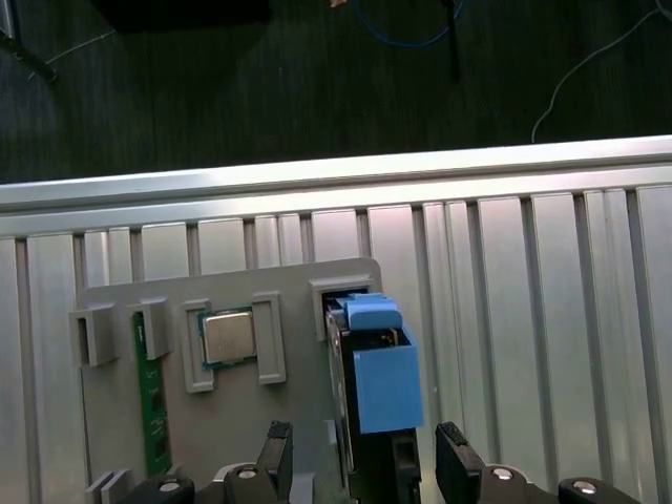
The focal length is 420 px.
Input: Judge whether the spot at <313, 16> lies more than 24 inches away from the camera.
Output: yes
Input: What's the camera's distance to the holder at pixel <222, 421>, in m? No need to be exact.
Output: 0.27 meters
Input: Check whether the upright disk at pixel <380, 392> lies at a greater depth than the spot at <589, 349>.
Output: no
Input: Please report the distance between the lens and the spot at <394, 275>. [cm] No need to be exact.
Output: 29 centimeters
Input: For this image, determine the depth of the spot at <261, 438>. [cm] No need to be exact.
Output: 28 centimeters
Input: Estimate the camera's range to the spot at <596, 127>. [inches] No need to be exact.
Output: 45 inches
